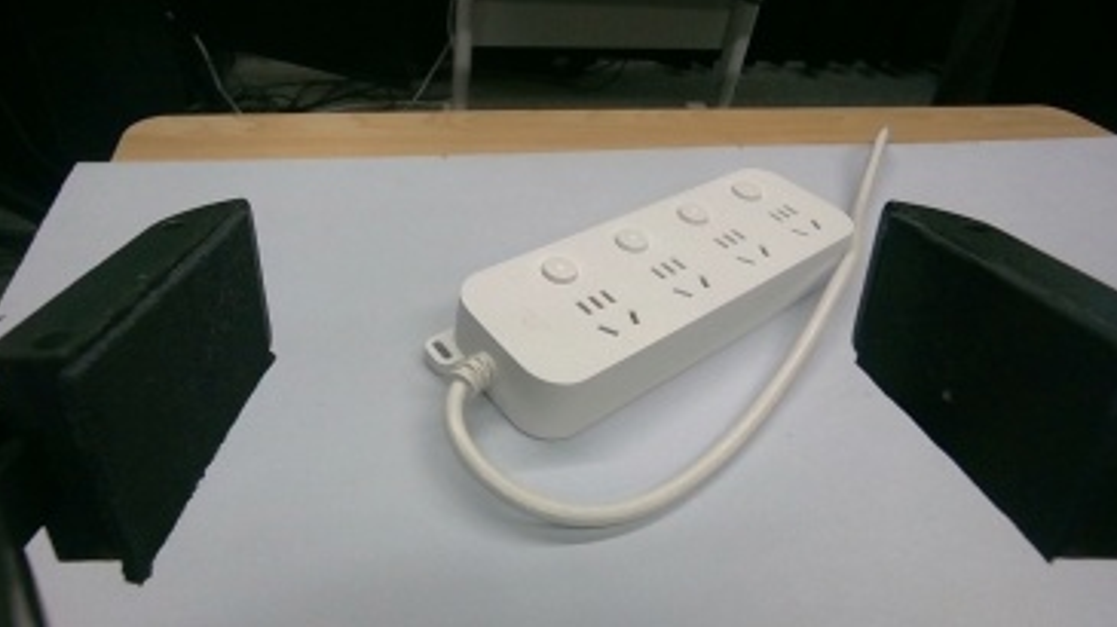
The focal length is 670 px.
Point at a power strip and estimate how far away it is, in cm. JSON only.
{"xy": [607, 310], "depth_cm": 26.3}
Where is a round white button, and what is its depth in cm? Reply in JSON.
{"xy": [555, 267], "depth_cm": 28.0}
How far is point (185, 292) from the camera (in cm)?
7.5
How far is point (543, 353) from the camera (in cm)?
24.1
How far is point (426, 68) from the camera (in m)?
1.966
